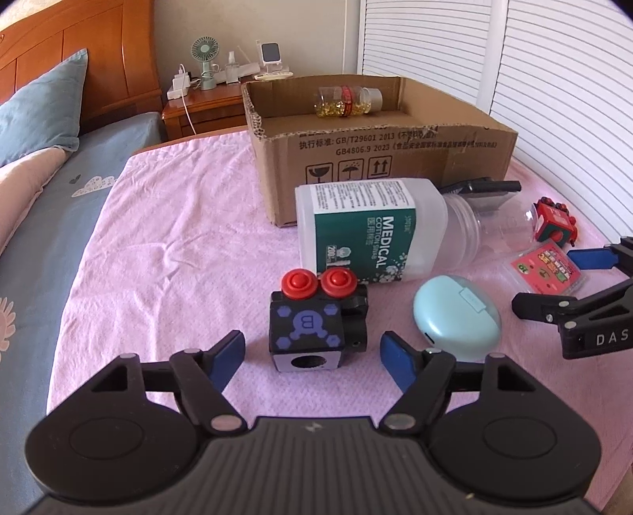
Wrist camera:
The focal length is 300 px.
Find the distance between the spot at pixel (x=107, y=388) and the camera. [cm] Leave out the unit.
6.9
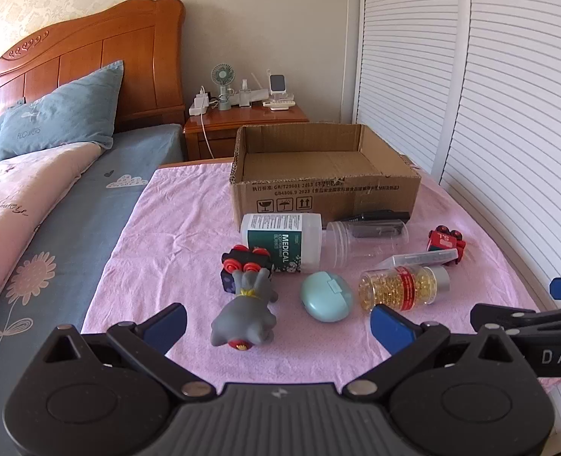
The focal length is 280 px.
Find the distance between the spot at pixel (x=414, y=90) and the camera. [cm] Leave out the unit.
83.1
